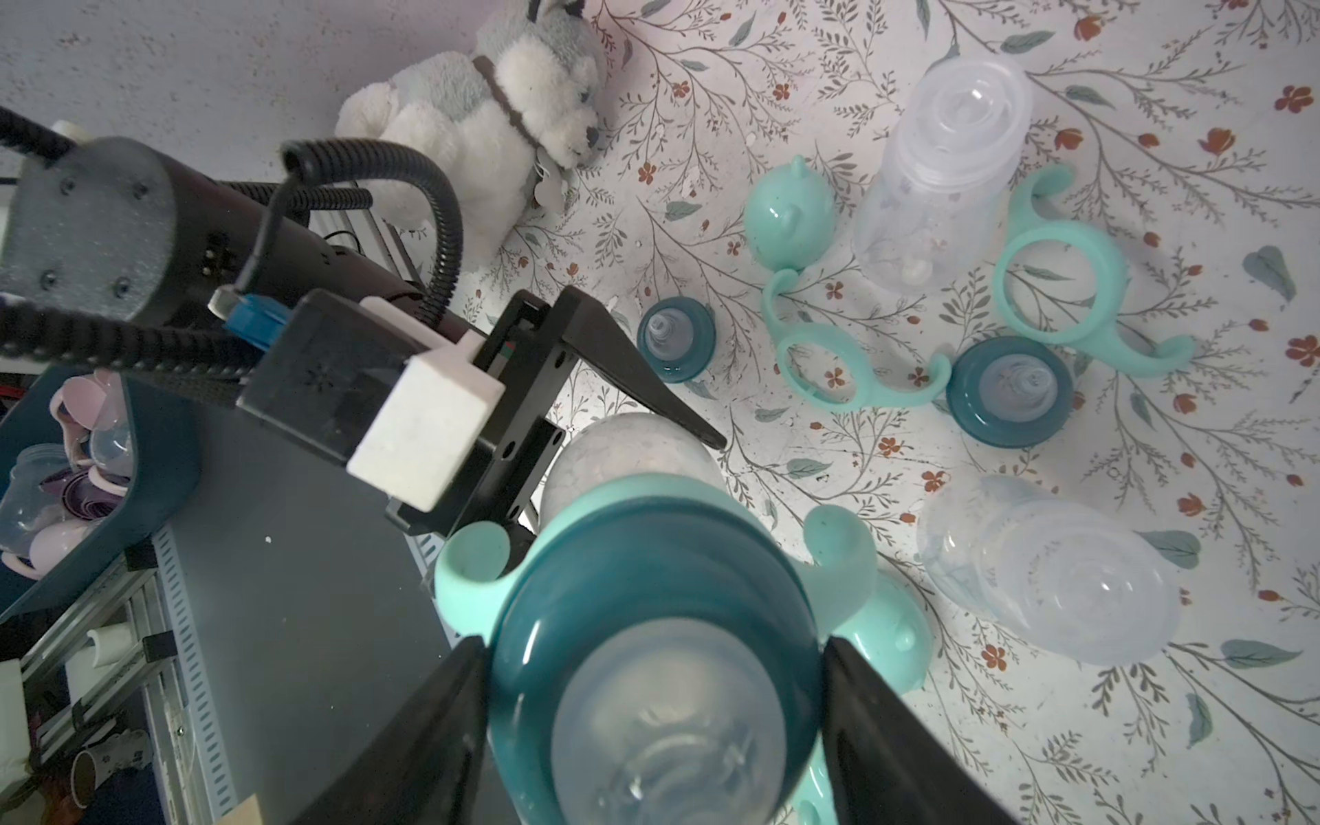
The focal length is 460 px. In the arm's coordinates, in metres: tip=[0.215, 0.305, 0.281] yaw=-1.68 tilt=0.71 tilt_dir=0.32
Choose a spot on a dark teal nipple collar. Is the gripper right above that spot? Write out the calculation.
Dark teal nipple collar: pixel (654, 629)
Where the gripper would land: (657, 667)
Gap right in the image ≈ 0.007 m
Gap up in the image ≈ 0.013 m
Image right, in the arm's axes = (cos(yaw), sin(yaw)) = (cos(-1.68), sin(-1.68)) = (-0.109, -0.994)
Image up, in the arm's axes = (-sin(yaw), cos(yaw)) = (0.994, -0.109)
Move = gap right · image right + gap up · image up = 0.007 · (-0.109, -0.994) + 0.013 · (0.994, -0.109) = (0.012, -0.008) m
New position = tip + move = (0.215, 0.305) + (0.012, -0.008) = (0.227, 0.297) m
Length of the move = √(0.012² + (-0.008)²) = 0.014 m
Lined up (within 0.02 m)? 0.014 < 0.02, so yes
